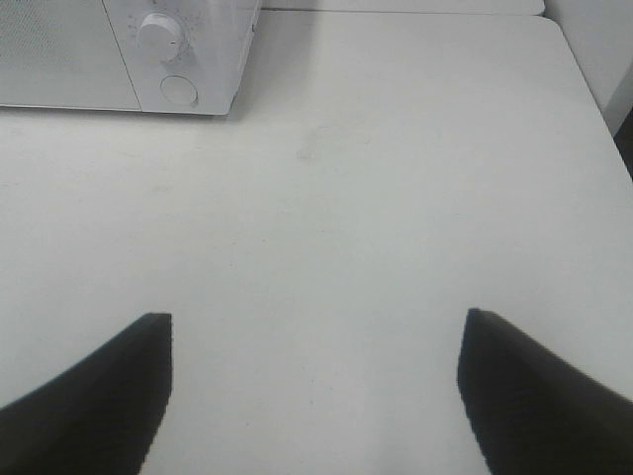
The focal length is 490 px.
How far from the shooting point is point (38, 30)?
462 mm

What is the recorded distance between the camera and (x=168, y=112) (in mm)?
523

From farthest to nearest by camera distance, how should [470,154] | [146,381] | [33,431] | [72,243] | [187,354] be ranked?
1. [470,154]
2. [72,243]
3. [187,354]
4. [146,381]
5. [33,431]

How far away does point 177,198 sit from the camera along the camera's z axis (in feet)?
1.537

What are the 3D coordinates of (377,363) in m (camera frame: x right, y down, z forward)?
(0.045, 0.107, 0.363)

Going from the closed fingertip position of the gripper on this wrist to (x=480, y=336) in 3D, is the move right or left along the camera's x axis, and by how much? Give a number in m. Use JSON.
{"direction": "right", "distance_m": 0.036}

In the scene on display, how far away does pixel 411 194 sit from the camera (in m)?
0.469

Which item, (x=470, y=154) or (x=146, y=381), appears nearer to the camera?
(x=146, y=381)

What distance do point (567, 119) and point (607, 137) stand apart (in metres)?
0.044

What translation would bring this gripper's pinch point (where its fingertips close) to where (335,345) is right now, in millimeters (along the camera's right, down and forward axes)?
(15, 65, 251)

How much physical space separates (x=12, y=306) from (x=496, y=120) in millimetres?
491

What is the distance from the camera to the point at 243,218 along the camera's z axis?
45.2cm

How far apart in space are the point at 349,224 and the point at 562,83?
13.01 inches

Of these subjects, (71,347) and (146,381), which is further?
(71,347)

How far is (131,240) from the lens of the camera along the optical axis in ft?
1.432

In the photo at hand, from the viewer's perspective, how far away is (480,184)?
1.563ft

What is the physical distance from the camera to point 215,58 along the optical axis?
470 mm

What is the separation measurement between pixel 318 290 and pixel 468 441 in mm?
151

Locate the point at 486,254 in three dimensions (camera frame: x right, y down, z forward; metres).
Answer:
(0.146, 0.032, 0.424)

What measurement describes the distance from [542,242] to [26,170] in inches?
19.36

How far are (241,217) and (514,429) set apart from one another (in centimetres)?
37.6

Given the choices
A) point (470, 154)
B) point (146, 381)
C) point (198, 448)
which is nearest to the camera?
point (146, 381)

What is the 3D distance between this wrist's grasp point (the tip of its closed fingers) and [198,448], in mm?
252

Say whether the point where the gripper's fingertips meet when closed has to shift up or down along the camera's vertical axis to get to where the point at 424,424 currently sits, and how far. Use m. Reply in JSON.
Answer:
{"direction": "down", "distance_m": 0.108}

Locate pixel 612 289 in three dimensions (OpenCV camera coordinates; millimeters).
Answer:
(239, 58, 402)

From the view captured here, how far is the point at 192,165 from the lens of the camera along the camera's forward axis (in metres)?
0.496
